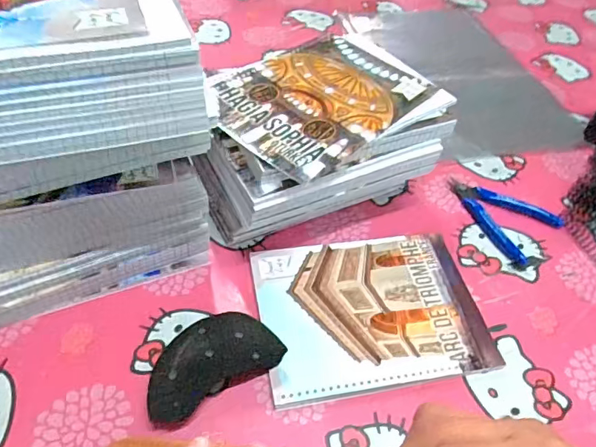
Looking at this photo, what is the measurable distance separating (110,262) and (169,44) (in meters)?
0.202

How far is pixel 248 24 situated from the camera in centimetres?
77.8

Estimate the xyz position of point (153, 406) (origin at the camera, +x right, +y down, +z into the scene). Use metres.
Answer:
(-0.105, 0.133, 0.345)

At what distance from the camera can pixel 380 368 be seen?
392mm

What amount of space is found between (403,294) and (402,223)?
0.305 feet

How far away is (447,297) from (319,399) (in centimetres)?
15.7

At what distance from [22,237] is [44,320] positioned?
0.086 meters

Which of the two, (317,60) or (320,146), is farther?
(317,60)

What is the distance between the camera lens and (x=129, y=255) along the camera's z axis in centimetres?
41.2

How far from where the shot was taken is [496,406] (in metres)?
0.388

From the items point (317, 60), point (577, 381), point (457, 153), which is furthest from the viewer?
point (457, 153)

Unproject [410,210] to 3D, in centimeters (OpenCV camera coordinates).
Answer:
(12.3, -1.4, 52.3)

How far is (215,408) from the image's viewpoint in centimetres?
36.6

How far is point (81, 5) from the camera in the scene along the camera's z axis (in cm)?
29.4

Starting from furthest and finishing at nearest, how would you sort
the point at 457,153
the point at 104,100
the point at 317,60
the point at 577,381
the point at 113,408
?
1. the point at 457,153
2. the point at 317,60
3. the point at 577,381
4. the point at 113,408
5. the point at 104,100

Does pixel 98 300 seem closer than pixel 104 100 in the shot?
No

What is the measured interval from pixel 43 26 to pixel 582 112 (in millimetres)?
674

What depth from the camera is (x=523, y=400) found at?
1.287ft

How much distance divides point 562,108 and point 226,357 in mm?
598

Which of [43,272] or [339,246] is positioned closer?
[43,272]

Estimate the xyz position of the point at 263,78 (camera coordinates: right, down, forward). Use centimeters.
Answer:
(-3.3, -13.9, 45.6)

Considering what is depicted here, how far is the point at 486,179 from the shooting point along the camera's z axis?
0.570 m

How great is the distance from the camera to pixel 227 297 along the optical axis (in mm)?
430
